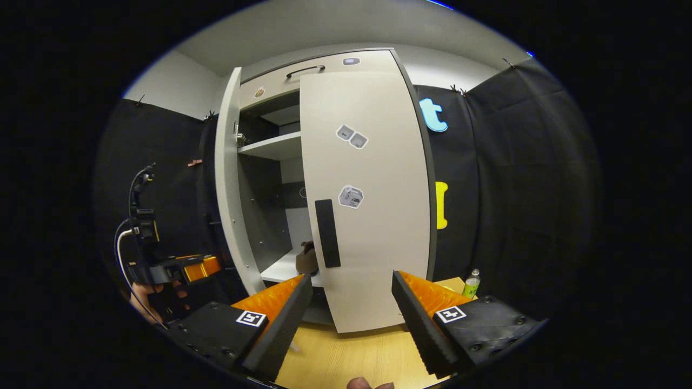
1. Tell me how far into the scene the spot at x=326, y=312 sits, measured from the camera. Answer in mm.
494 mm
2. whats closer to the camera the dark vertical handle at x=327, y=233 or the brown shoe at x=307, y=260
the dark vertical handle
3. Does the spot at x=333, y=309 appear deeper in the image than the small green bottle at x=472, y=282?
nope
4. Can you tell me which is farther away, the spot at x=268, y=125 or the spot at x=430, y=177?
the spot at x=268, y=125
